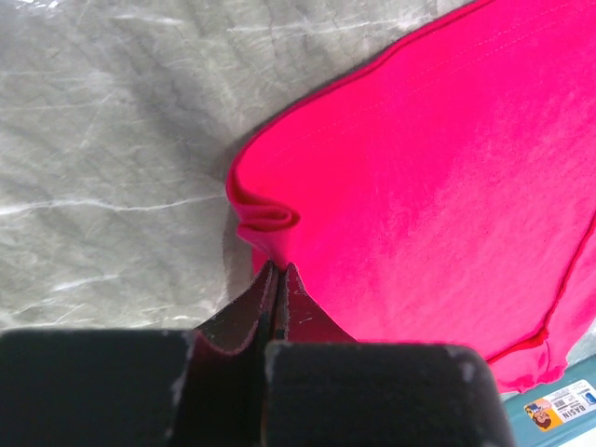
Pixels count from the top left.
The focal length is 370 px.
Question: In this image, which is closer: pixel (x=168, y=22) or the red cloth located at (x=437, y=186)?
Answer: Pixel (x=168, y=22).

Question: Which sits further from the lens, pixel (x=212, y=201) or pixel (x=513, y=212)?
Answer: Pixel (x=513, y=212).

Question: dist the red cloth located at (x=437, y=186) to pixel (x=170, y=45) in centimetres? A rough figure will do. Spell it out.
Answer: Fifteen centimetres.

